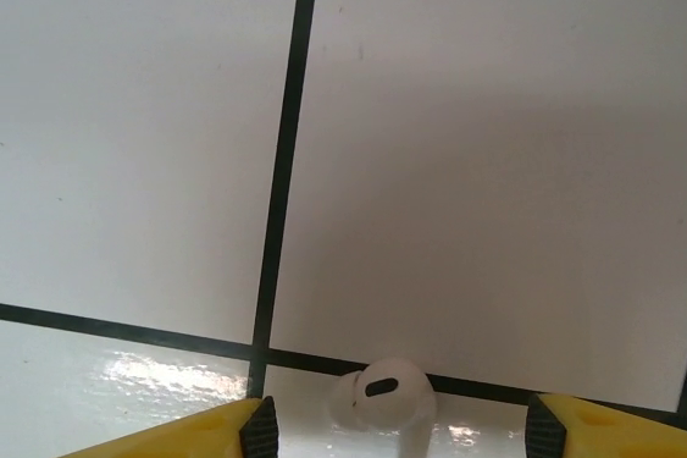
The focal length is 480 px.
Q1. How much farther forward along the approach axis is the white earbud near (388, 397) than the fingertips? Roughly is fine. Say it as you would aloud.
A1. One centimetre.

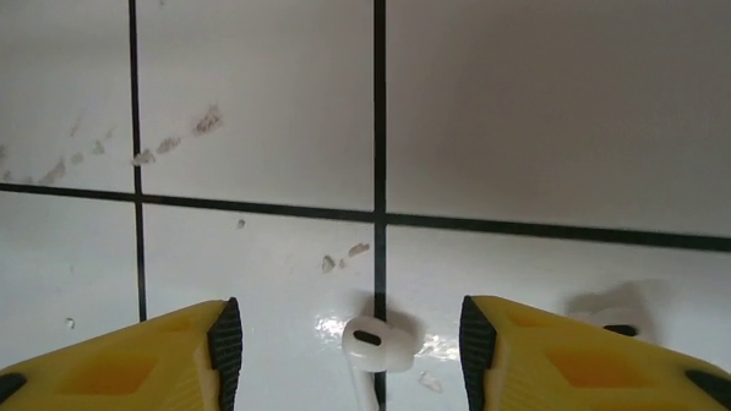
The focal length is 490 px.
Q2. How much farther forward along the approach axis is the white earbud near (376, 348) than the fingertips? Roughly is fine. Say it as you would aloud.
A2. Three centimetres.

